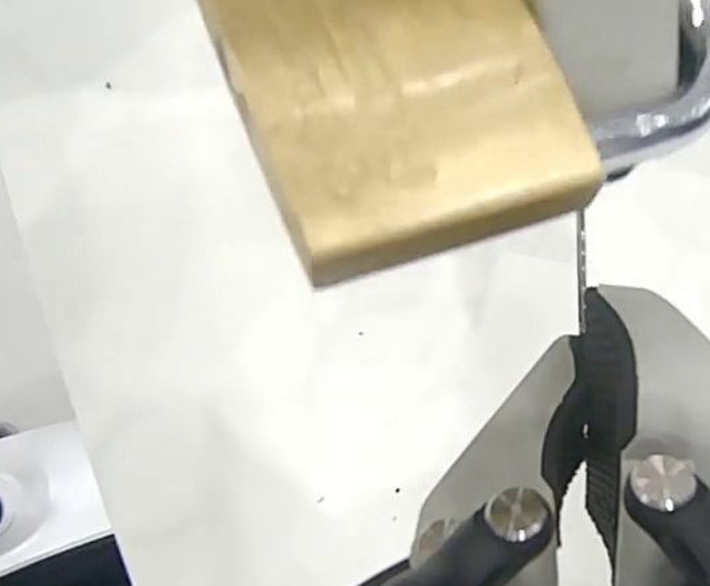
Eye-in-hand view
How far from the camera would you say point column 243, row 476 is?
32 cm
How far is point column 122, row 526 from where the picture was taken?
33 cm
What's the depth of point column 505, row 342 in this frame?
29 cm
